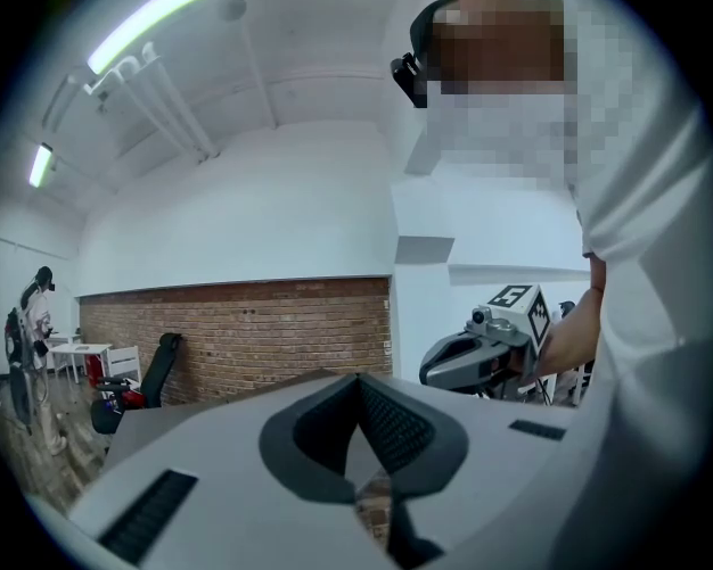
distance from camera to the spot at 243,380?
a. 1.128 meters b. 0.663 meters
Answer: a
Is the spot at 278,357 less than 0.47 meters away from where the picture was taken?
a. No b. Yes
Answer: a
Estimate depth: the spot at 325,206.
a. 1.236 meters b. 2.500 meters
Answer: a
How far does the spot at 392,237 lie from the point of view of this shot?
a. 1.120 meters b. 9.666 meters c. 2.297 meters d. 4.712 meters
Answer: a
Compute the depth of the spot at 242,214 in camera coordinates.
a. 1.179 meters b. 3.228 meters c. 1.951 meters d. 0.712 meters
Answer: a
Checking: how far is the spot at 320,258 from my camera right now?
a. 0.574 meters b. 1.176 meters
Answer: b
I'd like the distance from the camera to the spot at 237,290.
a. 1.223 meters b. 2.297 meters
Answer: a
